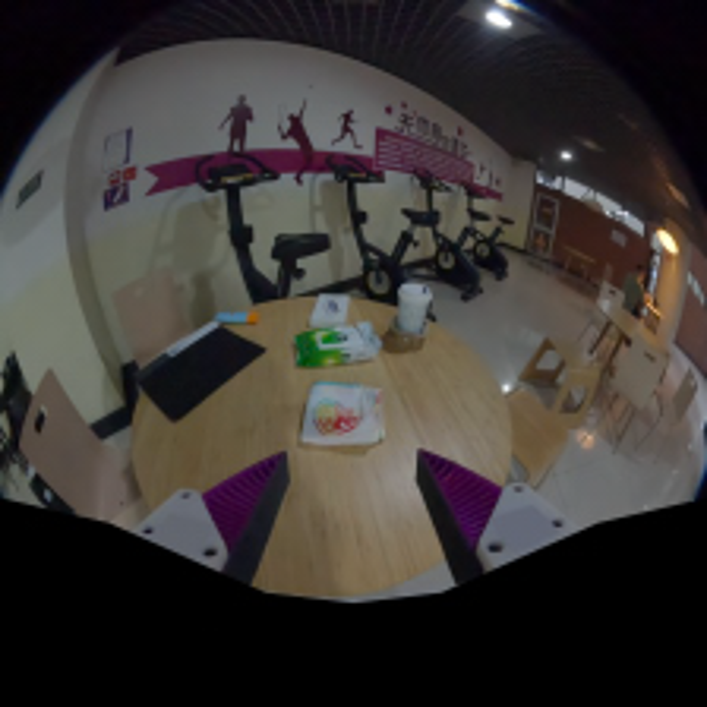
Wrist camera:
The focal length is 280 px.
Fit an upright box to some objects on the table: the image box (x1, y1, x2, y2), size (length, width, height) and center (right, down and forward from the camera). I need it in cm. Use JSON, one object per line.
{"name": "folded white cloth", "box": [300, 382, 385, 445], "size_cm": [14.9, 12.9, 3.3], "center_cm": [-2.0, 11.9, 52.9]}

